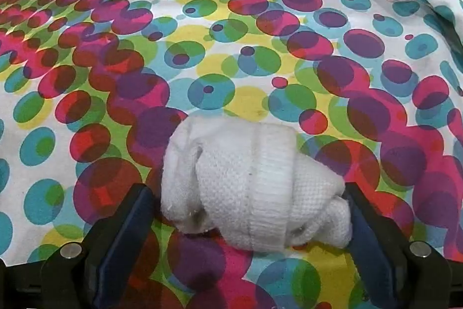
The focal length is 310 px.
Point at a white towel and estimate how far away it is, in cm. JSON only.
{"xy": [238, 176], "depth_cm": 9.2}
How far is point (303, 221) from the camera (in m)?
0.093
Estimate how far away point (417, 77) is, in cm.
16.0
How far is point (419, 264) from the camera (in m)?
0.063
